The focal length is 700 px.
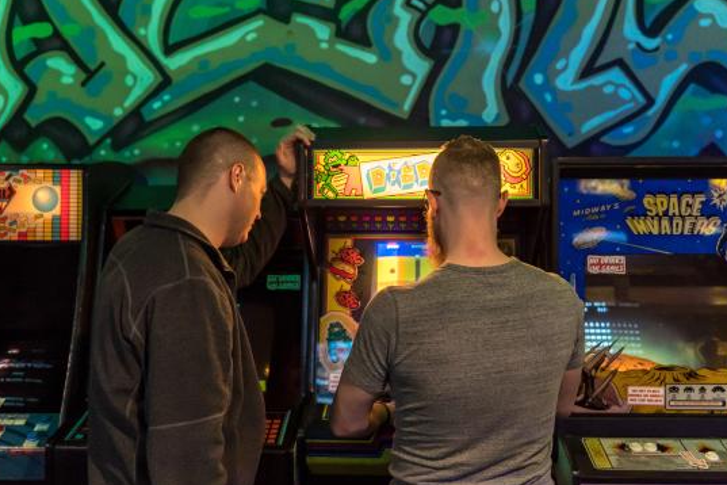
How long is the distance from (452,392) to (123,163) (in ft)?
9.17

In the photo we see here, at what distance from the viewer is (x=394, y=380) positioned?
1.77m

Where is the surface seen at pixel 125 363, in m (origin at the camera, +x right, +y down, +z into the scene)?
(-0.60, 0.31, 1.77)

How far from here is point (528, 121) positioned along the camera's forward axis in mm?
3784

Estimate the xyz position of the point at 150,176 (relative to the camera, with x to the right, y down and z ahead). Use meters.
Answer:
(-1.19, -0.37, 3.88)

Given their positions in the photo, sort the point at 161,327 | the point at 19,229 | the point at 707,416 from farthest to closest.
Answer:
the point at 19,229 > the point at 707,416 > the point at 161,327

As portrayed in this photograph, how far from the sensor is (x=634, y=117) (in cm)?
375

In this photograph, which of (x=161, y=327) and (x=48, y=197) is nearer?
(x=161, y=327)

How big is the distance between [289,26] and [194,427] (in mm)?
2624

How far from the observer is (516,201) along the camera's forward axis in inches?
98.0

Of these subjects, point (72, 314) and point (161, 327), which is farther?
point (72, 314)

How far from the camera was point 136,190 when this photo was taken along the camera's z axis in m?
3.17

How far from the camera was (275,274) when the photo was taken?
9.72 ft

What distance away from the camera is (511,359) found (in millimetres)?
1711

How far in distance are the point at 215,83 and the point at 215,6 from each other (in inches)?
16.4

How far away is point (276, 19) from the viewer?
3775mm

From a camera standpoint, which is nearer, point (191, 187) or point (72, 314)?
point (191, 187)

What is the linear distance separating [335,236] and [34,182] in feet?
4.19

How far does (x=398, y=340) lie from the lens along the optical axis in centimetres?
171

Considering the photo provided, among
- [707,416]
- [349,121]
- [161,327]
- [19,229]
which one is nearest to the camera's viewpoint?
[161,327]

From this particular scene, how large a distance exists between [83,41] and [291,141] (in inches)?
76.7

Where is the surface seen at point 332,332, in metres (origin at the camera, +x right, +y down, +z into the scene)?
(-0.13, 0.36, 2.84)

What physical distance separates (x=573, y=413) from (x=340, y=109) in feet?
6.74
